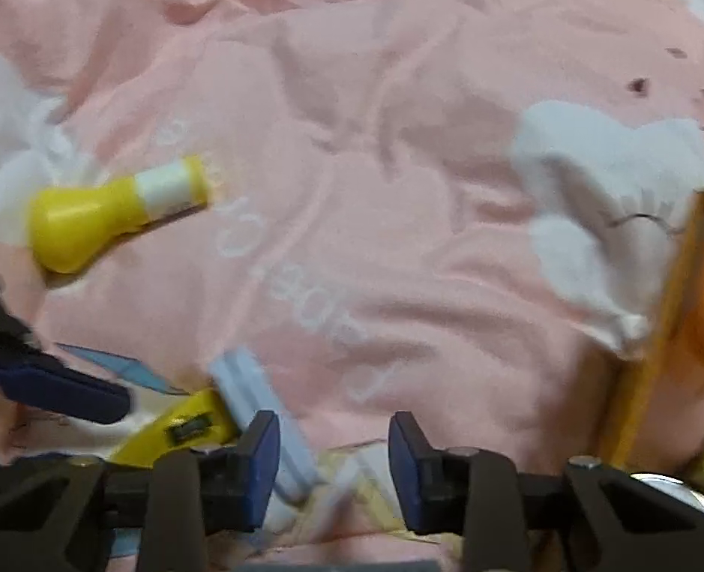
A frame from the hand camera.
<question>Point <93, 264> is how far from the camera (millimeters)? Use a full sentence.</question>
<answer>From the viewpoint of this photo, point <93, 264> is 229 millimeters away.</answer>
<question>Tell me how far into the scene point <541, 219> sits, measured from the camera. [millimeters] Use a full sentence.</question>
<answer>From where the picture was taken, point <541, 219> is about 250 millimeters away.</answer>
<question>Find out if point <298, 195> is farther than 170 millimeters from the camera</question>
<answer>yes</answer>
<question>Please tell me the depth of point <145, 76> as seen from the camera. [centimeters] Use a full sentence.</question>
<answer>Looking through the camera, point <145, 76> is about 29.2 centimeters away.</answer>
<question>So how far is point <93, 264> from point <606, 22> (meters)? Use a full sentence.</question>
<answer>Measured in 3D, the distance from point <93, 264> to point <606, 22> is 0.316 meters.</answer>
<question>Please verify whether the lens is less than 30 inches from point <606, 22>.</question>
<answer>yes</answer>
